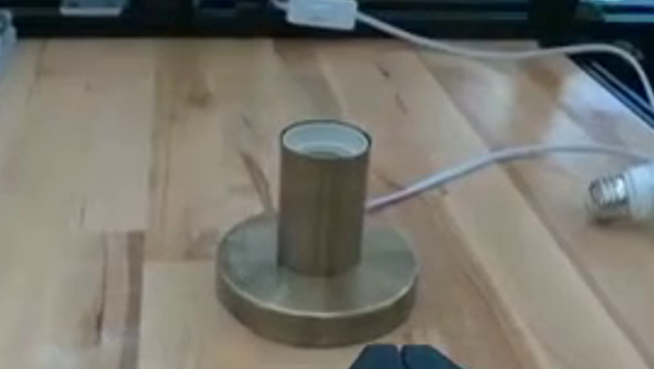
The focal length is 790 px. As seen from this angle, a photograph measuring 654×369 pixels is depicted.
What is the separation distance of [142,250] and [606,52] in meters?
0.478

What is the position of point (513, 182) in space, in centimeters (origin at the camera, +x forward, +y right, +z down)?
(49.1, 11.6, -0.1)

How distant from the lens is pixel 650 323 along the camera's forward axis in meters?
0.370

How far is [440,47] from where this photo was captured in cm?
70.4

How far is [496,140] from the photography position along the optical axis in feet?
1.787

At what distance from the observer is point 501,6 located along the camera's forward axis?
2.518ft

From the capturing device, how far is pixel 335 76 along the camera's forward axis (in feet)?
2.082

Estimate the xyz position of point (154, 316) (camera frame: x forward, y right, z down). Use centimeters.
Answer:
(35.9, -7.9, 6.1)

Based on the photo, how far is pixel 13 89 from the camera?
1.915 feet

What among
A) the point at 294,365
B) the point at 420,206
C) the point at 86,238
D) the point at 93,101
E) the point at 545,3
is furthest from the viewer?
the point at 545,3

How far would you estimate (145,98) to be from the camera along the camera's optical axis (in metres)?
0.581

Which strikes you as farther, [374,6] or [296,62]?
[374,6]

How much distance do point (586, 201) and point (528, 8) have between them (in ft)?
1.107

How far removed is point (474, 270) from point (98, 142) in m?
0.257

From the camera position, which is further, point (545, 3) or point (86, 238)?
point (545, 3)

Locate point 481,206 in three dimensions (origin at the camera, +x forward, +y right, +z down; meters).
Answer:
(0.464, 0.091, 0.014)

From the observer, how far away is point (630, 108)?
607 millimetres

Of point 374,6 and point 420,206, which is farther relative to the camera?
point 374,6

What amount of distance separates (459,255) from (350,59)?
0.966 feet

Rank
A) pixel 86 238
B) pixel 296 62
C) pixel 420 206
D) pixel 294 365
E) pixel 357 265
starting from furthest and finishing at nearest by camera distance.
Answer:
pixel 296 62 > pixel 420 206 > pixel 86 238 > pixel 357 265 > pixel 294 365

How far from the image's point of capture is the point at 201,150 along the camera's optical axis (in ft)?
1.670

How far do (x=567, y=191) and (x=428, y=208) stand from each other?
0.093 metres

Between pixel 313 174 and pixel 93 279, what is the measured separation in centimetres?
12.5
